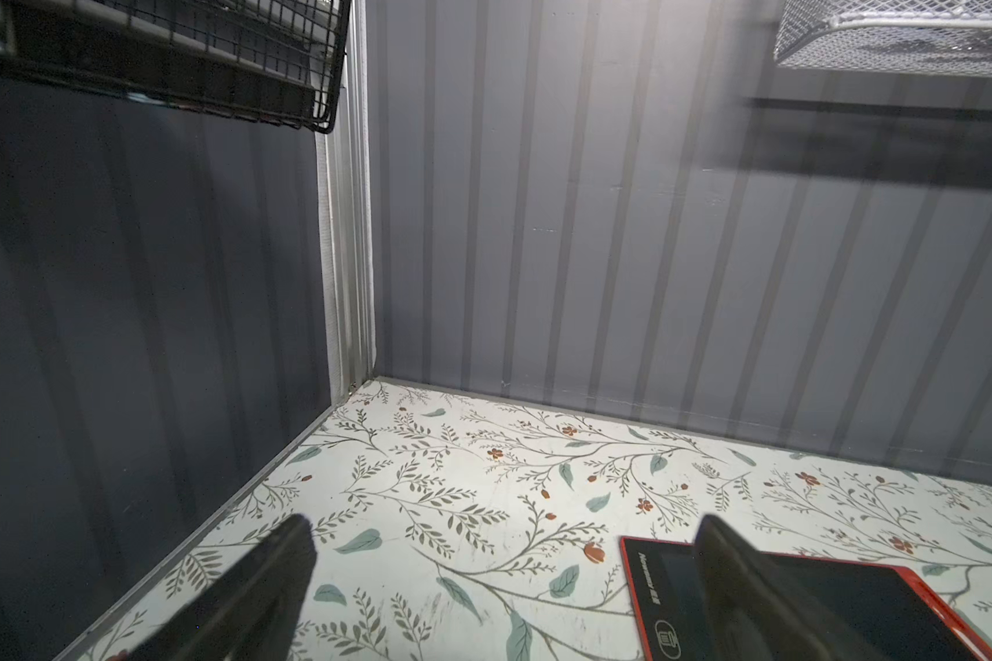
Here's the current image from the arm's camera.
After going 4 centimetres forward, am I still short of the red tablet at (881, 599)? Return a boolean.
True
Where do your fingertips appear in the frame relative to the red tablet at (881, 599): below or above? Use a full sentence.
In the frame, the fingertips are above the red tablet at (881, 599).
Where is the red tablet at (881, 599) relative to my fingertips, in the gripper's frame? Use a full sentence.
In the end effector's own frame, reaching the red tablet at (881, 599) takes a move of 26.8 centimetres to the right, 20.5 centimetres down and 9.6 centimetres forward.
